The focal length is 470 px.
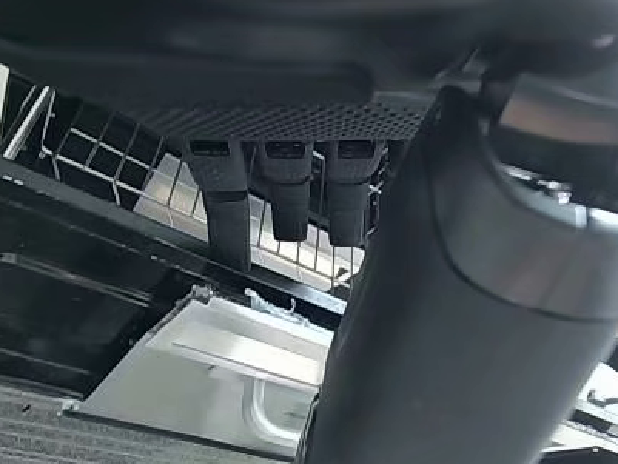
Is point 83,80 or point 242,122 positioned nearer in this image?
point 83,80

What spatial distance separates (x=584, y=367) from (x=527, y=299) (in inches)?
0.54

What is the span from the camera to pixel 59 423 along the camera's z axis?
0.659 metres

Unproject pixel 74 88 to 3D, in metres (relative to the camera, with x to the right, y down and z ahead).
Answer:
(-0.031, -0.019, 0.064)

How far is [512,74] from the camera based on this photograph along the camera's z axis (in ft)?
0.176

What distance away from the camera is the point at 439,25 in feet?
0.174

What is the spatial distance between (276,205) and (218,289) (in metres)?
0.076

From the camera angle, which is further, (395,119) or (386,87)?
(395,119)

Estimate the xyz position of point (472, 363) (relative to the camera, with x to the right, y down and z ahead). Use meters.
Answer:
(0.022, 0.017, 0.061)

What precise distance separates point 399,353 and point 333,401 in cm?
2.0

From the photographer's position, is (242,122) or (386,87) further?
(242,122)

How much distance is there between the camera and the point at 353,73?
6.1 centimetres

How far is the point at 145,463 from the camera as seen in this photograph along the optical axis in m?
0.695

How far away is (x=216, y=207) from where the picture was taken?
0.168m

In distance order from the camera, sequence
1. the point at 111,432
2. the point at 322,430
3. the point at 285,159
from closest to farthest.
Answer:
the point at 322,430
the point at 285,159
the point at 111,432

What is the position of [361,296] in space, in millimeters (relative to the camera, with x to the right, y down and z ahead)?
(8, 9, 68)

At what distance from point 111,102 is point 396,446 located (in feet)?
0.218

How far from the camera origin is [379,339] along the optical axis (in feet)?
0.216

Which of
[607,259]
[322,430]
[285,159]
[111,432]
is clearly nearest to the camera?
[607,259]

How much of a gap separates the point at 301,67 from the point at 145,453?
76.5 centimetres

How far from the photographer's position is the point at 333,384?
7.8 cm

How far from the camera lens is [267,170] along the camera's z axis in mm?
150
